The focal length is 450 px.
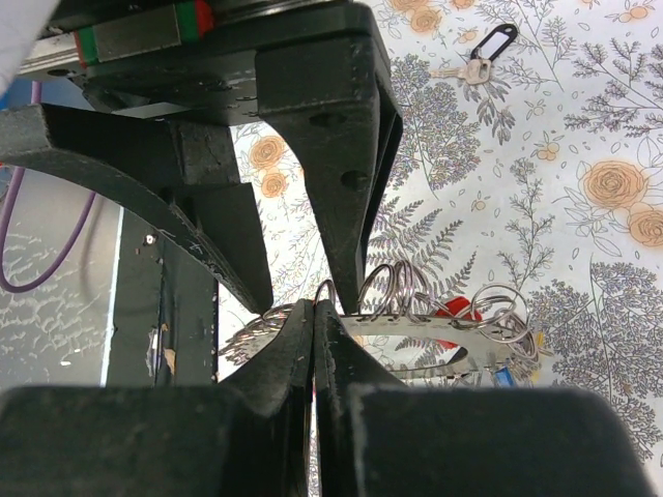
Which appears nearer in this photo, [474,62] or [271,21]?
[271,21]

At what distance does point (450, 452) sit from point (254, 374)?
0.190 ft

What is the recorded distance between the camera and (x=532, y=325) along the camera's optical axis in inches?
12.52

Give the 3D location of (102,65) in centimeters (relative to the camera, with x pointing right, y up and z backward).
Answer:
(-4.9, 3.9, -9.3)

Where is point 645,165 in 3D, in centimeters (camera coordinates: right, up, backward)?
(22.8, 6.0, -33.0)

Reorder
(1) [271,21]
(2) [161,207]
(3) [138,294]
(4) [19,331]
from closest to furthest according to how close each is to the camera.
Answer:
(1) [271,21] < (2) [161,207] < (3) [138,294] < (4) [19,331]

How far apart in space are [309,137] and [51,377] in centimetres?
47.4

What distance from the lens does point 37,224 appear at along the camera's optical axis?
0.54 meters

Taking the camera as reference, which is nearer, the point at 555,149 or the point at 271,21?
the point at 271,21

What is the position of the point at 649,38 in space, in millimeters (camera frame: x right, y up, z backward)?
(252, 167, -362)

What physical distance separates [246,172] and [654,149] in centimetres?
34.7

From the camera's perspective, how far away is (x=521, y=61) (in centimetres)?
39.4

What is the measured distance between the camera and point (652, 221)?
12.43 inches

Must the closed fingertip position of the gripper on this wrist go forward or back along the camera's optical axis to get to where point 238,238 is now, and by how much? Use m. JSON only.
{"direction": "forward", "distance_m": 0.026}

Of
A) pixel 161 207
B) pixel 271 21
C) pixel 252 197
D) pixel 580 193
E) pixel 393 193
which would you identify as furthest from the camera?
pixel 393 193

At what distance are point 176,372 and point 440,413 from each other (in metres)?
0.41

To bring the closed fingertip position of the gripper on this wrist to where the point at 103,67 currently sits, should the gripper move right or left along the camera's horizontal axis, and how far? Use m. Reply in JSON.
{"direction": "left", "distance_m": 0.043}

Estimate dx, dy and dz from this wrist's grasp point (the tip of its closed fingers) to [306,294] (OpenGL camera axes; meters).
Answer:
(-0.017, -0.020, -0.237)

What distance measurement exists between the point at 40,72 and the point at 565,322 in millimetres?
324

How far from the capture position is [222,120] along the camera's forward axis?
162 millimetres

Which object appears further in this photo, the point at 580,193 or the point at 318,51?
the point at 580,193

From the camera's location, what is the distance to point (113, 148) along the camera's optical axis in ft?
0.38

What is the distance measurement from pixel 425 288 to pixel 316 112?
0.27m

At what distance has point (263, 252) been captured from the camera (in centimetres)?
19.4

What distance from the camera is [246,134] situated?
0.48 metres

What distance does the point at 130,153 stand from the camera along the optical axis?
121 millimetres

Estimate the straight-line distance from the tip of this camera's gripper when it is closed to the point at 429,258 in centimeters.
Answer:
22.8
